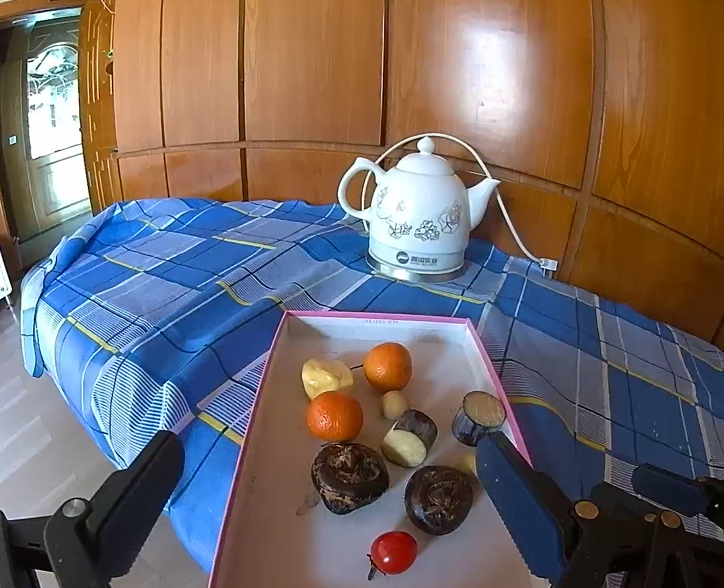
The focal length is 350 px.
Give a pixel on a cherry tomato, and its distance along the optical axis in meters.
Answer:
(393, 552), 0.147 meters

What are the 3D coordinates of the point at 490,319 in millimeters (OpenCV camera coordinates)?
(149, 27, 386)

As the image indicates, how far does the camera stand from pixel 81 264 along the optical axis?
0.509m

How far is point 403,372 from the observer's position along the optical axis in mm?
274

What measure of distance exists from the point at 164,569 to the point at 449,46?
119.9cm

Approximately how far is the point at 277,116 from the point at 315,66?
154 mm

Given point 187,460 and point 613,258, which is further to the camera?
point 613,258

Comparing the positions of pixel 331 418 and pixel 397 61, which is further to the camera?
pixel 397 61

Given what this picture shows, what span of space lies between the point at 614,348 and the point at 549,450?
0.259 meters

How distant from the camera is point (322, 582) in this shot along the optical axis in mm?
144

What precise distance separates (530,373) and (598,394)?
0.099 metres

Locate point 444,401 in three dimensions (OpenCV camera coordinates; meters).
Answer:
(0.071, 0.089, 0.281)

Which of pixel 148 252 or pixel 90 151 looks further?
pixel 90 151

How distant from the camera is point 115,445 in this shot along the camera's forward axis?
262 millimetres

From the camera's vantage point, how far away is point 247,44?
25.97 inches

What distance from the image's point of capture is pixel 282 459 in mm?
219

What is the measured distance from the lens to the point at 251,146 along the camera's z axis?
785mm

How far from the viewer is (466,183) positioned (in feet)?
1.964

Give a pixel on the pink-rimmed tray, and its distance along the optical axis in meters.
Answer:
[247, 509], 0.177 meters
